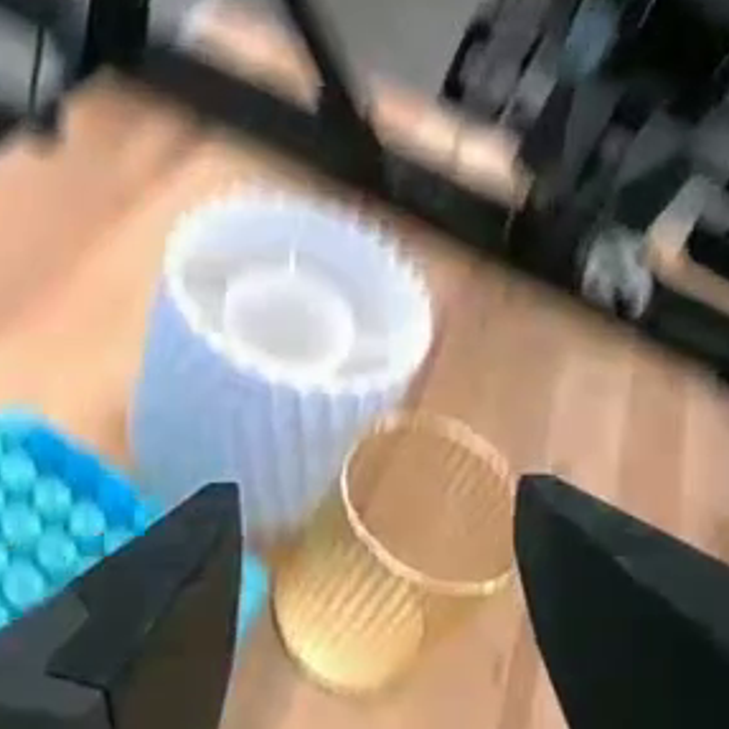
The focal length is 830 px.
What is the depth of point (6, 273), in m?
0.469
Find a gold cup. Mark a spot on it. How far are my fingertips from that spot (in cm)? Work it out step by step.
Where the fingertips would meet: at (387, 527), depth ≈ 10.9 cm
Gold cup: at (405, 572), depth ≈ 30.6 cm
Forward = object depth - fingertip depth = 30.6 - 10.9 = 19.7 cm
Right of the fingertips ≈ 2.6 cm
Down from the fingertips ≈ 5.1 cm
Straight-line distance = √(forward² + right² + down²) = √(19.7² + 2.6² + 5.1²) = 20.5 cm
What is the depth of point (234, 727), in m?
0.341
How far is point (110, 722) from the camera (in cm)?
5.9
